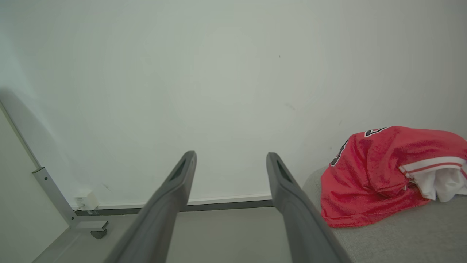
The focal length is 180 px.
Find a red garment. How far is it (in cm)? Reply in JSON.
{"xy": [369, 191], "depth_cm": 27.0}
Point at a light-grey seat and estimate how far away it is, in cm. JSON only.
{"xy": [420, 236], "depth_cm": 21.2}
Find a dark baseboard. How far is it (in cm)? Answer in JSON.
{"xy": [265, 203], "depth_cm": 77.3}
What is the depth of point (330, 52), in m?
0.510
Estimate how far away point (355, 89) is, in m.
0.543
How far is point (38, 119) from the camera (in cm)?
75.8
